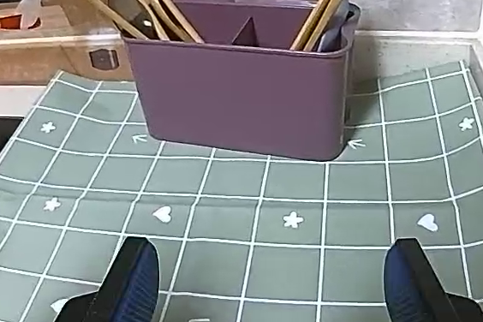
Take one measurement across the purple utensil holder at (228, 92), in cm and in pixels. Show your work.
True size ≈ 18.0 cm
Opposite edges: (129, 60), (347, 84)
Size in the image = √((347 - 129)² + (84 - 60)²) = 219 px
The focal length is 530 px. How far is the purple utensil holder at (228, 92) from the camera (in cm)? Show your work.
Depth = focal length × true size / size in the image = 530 × 18.0 / 219 = 43.6 cm
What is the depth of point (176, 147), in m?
0.466
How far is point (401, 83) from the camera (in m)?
0.502
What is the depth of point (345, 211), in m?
0.385
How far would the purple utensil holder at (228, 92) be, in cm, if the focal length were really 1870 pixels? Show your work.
Depth = focal length × true size / size in the image = 1870 × 18.0 / 219 = 153.7 cm
